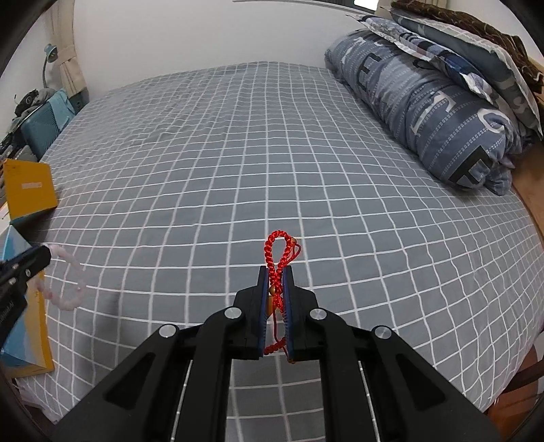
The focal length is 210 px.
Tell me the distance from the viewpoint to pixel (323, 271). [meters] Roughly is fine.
0.26 meters
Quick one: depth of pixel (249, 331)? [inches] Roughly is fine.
3 inches
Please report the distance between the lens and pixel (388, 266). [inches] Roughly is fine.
10 inches
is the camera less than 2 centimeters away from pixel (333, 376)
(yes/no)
No
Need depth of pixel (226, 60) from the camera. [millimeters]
791 millimeters
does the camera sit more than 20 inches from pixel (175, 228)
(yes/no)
No
